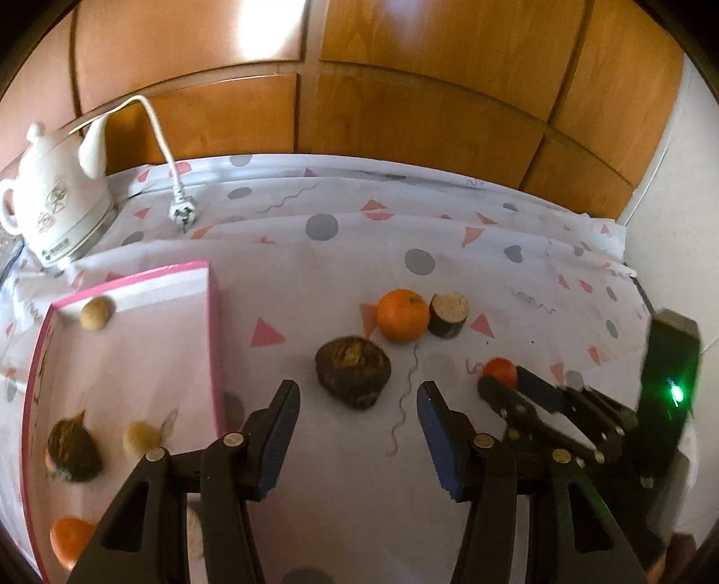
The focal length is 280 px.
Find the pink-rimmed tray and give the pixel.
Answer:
(215, 342)

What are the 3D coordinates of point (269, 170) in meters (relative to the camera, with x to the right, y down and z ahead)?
(-0.115, -0.186, 0.315)

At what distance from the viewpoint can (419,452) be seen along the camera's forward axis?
0.156 metres

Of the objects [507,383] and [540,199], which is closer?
[507,383]

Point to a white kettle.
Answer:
[54, 216]

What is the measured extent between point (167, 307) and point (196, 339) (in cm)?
4.5

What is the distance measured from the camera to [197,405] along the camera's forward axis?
0.146m

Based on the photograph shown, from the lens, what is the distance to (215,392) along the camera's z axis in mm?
133

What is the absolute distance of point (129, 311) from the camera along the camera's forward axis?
17.4 cm

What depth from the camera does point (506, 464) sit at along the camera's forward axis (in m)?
0.062

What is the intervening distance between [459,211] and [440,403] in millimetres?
304

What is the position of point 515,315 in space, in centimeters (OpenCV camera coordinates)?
(15.9, 0.2, 24.4)

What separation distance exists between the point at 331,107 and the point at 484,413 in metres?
0.384

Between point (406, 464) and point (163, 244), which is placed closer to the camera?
point (406, 464)

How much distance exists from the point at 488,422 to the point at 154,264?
1.009ft

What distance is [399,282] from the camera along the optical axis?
24.1 cm

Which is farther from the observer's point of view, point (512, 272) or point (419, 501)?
point (512, 272)

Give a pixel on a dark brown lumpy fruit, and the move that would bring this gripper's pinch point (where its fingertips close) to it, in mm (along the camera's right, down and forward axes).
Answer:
[353,371], offset (-2, 0, 29)

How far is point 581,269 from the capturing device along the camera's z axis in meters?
0.318

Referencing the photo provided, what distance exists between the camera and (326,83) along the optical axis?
0.261 meters
